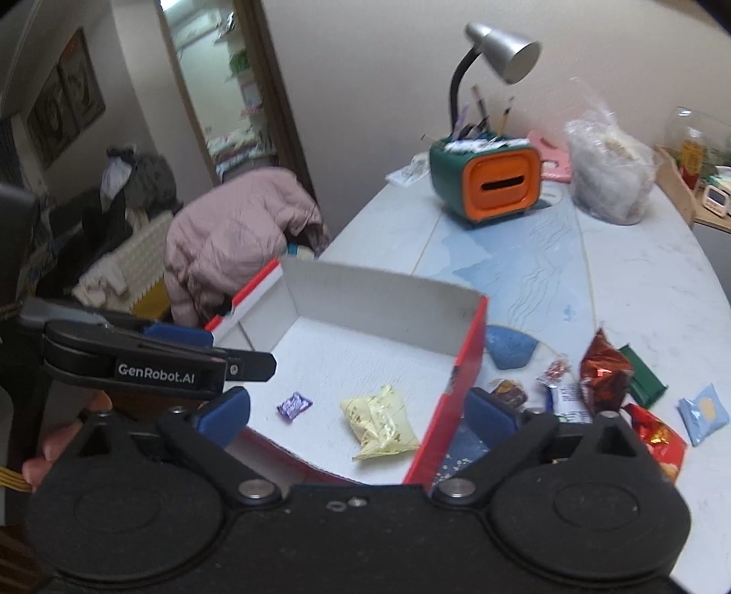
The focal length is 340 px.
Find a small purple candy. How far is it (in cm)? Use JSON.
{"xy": [293, 405], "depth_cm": 38.4}
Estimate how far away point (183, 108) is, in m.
1.580
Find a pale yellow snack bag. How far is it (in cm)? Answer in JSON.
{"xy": [382, 423], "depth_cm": 31.1}
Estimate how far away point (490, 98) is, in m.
0.806
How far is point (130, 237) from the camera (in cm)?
148.6
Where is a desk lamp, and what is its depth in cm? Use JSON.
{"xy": [498, 50], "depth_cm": 51.0}
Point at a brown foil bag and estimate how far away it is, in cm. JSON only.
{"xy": [603, 370], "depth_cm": 26.8}
